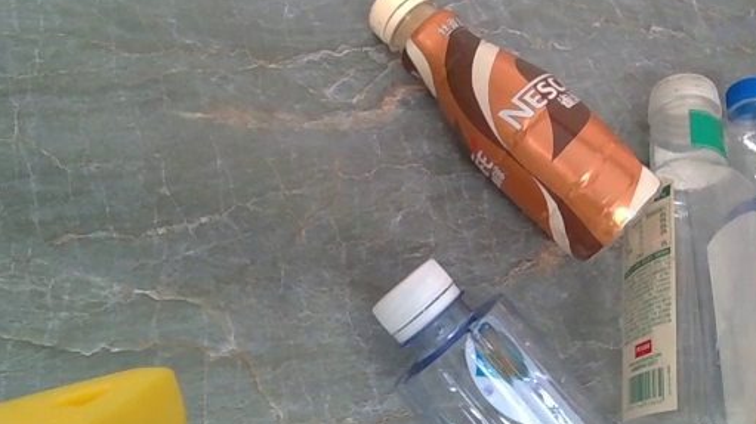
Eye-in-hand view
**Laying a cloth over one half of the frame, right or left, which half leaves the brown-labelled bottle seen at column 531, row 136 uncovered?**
left

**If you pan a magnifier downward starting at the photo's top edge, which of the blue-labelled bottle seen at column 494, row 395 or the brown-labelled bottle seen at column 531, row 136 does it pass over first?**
the brown-labelled bottle

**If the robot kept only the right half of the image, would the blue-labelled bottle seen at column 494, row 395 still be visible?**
yes

